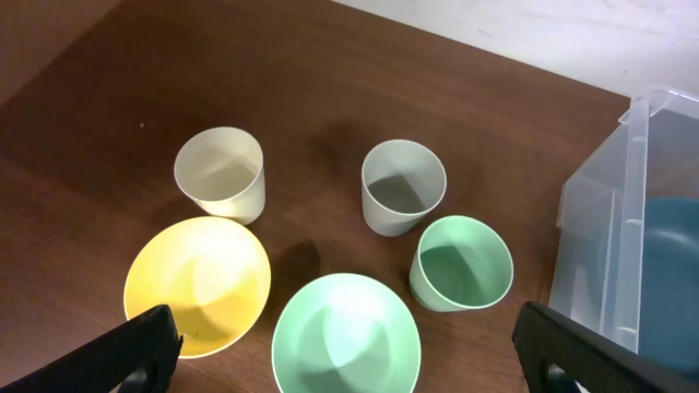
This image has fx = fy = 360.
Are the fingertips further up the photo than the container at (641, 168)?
No.
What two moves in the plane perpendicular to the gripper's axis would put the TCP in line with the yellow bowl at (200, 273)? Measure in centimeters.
Shift 14.7 centimeters left and 14.8 centimeters down.
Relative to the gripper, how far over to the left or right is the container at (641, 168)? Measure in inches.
Just about 8.5 inches right.
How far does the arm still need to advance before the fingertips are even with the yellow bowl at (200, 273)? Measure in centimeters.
It's 20.8 centimeters.
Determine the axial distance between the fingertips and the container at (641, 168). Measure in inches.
6.7 inches along the approach axis.
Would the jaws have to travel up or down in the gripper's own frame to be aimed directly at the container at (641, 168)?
Move down.
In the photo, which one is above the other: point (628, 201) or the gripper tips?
In the photo, point (628, 201) is above the gripper tips.
